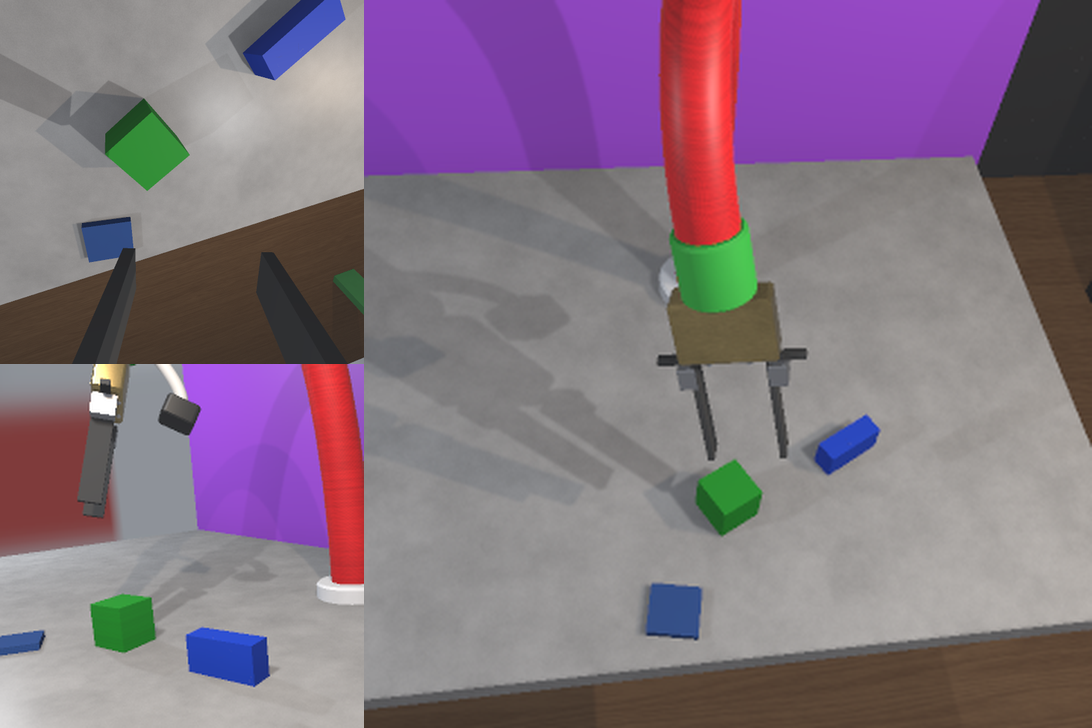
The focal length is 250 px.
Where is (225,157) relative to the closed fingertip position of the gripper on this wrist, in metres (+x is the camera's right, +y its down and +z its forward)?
(0.040, -0.069, 0.147)

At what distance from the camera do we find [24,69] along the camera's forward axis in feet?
0.62

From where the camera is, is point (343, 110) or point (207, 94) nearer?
point (207, 94)

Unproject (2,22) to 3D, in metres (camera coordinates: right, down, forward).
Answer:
(-0.122, -0.109, 0.172)

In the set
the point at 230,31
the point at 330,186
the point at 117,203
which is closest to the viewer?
the point at 230,31

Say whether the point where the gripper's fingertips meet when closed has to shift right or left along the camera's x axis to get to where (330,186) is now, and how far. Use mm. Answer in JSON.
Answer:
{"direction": "right", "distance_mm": 189}

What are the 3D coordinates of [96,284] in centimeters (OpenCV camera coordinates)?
(-55.2, 66.1, 162.5)

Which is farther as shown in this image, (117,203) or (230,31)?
(117,203)

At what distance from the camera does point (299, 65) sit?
0.786 ft

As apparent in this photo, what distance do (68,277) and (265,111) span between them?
289mm

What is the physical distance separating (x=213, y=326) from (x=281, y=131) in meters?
2.37

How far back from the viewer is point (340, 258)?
2.20 metres

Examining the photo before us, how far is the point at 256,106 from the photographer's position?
0.25 meters

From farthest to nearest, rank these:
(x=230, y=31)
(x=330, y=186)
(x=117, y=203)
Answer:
(x=330, y=186)
(x=117, y=203)
(x=230, y=31)

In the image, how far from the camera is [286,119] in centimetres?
26.5

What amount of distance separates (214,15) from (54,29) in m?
0.12

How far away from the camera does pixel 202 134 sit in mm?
250

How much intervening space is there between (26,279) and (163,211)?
17.2 cm

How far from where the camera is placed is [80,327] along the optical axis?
70.59 inches

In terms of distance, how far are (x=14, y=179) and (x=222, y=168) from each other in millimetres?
202

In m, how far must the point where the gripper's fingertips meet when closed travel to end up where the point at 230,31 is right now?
0.19

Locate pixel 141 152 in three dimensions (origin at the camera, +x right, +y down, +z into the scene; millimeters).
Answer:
(-31, -23, 193)

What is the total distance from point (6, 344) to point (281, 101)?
7.391 ft

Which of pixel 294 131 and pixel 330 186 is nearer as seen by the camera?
pixel 294 131

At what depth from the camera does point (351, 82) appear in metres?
0.26

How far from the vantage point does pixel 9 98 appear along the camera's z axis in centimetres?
19.5
